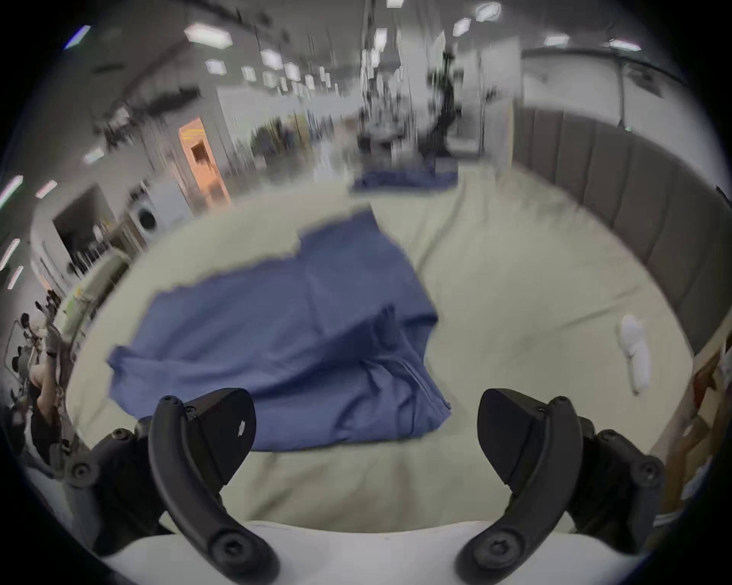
the surface at x=329, y=366 camera distance (cm) = 21.9
camera proximity the surface at x=523, y=306 vs the surface at x=461, y=184 = surface at x=523, y=306
the surface at x=457, y=423 z distance from camera (cm) = 17.2
the surface at x=416, y=169 distance from viewpoint (cm) = 60.0
camera depth of the surface at x=312, y=233 (cm) = 42.6
range to the surface at x=519, y=265 (cm) = 30.7
